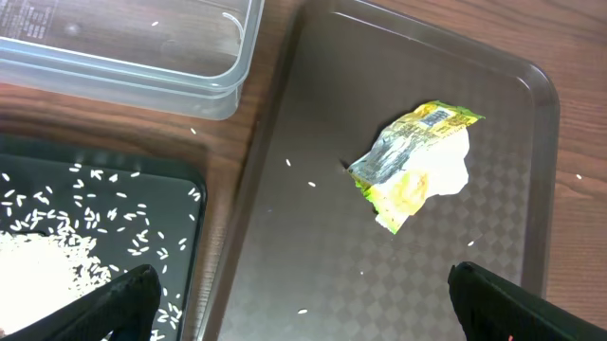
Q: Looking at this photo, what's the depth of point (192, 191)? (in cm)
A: 25.9 cm.
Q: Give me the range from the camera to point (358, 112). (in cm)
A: 29.8 cm.
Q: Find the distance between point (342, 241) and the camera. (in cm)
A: 27.6 cm.
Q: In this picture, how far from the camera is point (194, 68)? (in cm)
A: 27.8 cm.
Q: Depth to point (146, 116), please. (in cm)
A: 26.5 cm.
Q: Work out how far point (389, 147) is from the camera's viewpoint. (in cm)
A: 27.0 cm.
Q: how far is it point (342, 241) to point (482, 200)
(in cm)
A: 15.1 cm.
